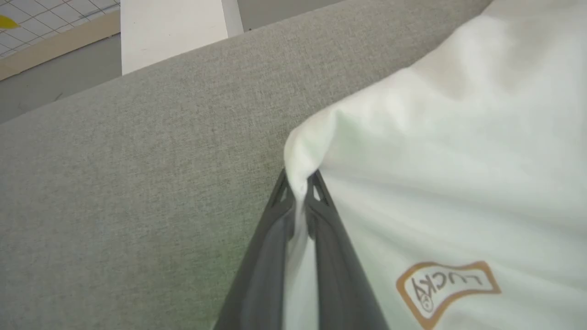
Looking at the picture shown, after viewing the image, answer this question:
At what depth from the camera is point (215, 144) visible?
0.139 m

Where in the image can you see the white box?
(170,31)

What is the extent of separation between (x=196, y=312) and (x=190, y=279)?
0.017m

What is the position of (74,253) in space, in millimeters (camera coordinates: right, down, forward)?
(-139, 62, 136)

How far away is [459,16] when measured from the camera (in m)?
0.144

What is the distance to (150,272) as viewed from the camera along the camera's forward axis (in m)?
0.125

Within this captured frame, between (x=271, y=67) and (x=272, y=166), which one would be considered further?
(x=271, y=67)

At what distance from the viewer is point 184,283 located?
0.120 m

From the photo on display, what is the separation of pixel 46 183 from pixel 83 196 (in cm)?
4.1

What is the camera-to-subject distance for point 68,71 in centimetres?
64.3

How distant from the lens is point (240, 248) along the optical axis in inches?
4.72

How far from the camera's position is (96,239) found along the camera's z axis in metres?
0.136

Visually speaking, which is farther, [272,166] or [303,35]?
[303,35]

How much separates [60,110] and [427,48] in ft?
0.906

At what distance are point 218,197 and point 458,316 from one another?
0.432 ft

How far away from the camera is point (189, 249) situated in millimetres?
124

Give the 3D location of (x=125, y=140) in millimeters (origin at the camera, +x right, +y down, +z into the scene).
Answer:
(-114, -10, 152)
